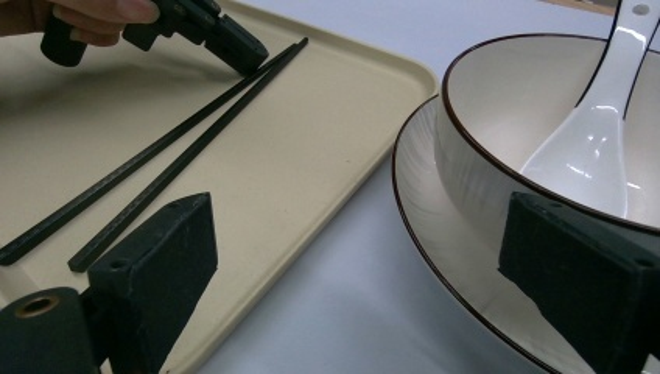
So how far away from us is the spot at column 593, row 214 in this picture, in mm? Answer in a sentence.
The camera sees the spot at column 593, row 214 at a depth of 76 millimeters.
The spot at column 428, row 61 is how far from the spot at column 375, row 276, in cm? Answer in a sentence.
The Euclidean distance from the spot at column 375, row 276 to the spot at column 428, row 61 measures 19.7 centimeters.
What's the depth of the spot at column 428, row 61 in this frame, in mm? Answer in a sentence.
Measured from the camera, the spot at column 428, row 61 is 274 millimeters away.
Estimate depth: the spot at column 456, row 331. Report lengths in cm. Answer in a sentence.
In camera coordinates, the spot at column 456, row 331 has a depth of 13.5 centimeters.
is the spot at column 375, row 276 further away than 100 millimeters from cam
yes
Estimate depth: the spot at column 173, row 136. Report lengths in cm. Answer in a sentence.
The depth of the spot at column 173, row 136 is 20.9 centimeters.
